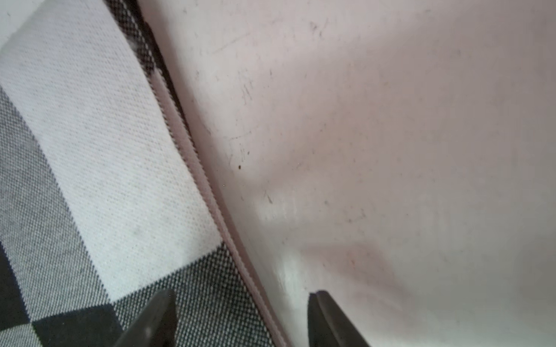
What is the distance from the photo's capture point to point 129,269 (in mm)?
110

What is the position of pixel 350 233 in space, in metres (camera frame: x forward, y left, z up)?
(0.112, -0.030, -0.023)

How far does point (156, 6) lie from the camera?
108 mm

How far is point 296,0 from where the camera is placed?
9.9 centimetres

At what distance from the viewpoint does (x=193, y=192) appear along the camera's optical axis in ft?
0.34

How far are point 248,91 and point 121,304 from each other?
111 millimetres

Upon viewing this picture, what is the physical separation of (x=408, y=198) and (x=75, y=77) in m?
0.15

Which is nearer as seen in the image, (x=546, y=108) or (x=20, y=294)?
(x=546, y=108)

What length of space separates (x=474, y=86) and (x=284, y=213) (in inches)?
3.21

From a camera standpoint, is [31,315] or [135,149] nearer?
[135,149]

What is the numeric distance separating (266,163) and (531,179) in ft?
0.30

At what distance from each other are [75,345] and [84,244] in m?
0.06

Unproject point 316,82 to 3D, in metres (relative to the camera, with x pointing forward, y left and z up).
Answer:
(0.103, -0.015, 0.034)

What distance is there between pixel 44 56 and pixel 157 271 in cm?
10.4

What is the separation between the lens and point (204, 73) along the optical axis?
0.359ft

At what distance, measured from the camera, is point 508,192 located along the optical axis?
98mm

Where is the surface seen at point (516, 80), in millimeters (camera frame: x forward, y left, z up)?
(92, -77, 29)

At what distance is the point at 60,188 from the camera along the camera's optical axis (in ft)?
0.36

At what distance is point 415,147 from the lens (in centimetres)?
10.1

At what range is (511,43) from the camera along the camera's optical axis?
0.09 m
